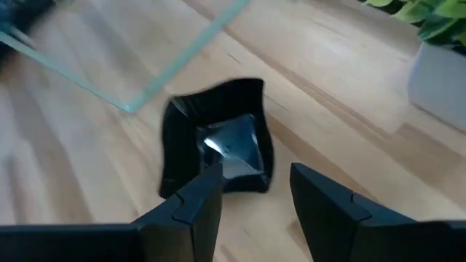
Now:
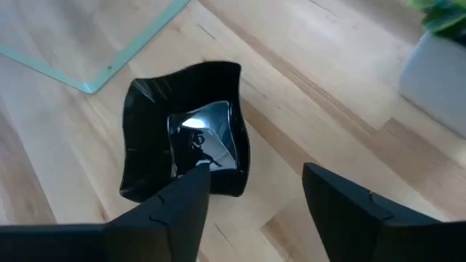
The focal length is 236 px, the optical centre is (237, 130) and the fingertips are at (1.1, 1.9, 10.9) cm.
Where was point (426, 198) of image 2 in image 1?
[446, 197]
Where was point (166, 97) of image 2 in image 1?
[197, 112]
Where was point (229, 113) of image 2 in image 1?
[253, 124]
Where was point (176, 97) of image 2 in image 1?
[206, 111]
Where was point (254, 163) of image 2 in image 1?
[279, 169]
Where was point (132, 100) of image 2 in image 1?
[169, 114]
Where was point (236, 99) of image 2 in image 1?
[260, 111]
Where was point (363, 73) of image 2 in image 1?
[374, 85]
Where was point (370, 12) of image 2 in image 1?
[376, 33]
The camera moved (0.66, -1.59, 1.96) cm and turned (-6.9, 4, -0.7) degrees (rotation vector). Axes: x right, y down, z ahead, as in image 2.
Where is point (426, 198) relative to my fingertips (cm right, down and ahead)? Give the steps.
In image 1: (446, 197)
Lens distortion: small
Corrected for the turn = (446, 197) rotated by (6.9, -4, 0.7) degrees = (413, 167)
Shift in y = 167 - 198 = -31 px
Pixels from centre = 167 - 130 = 37 px
Depth = (focal length * move down - pixels from centre * move ahead) / shift = (236 * (-1.59) - 37 * 1.96) / (-31) = (-375.24 - 72.52) / (-31) = -447.76 / (-31) = 14.4 cm
Right of the camera = (x - centre x) * depth / focal length = (426 - 237) * 14.4 / 236 = 11.5 cm
Down from the camera = (y - centre y) * depth / focal length = (198 - 130) * 14.4 / 236 = 4.1 cm
From the fingertips = (right, down, depth) - fingertips = (11.5, 4.1, 14.4) - (1.1, 1.9, 10.9) = (10.4, 2.2, 3.5) cm
Between the fingers? no
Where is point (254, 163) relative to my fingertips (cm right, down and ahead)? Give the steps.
In image 1: (279, 169)
Lens distortion: small
Corrected for the turn = (279, 169) rotated by (6.9, -4, 0.7) degrees = (261, 140)
Shift in y = 140 - 163 = -23 px
Pixels from centre = 140 - 130 = 10 px
Depth = (focal length * move down - pixels from centre * move ahead) / shift = (236 * (-1.59) - 10 * 1.96) / (-23) = (-375.24 - 19.6) / (-23) = -394.84 / (-23) = 17.2 cm
Right of the camera = (x - centre x) * depth / focal length = (254 - 237) * 17.2 / 236 = 1.2 cm
Down from the camera = (y - centre y) * depth / focal length = (163 - 130) * 17.2 / 236 = 2.4 cm
From the fingertips = (right, down, depth) - fingertips = (1.2, 2.4, 17.2) - (1.1, 1.9, 10.9) = (0.1, 0.5, 6.3) cm
Between the fingers? no
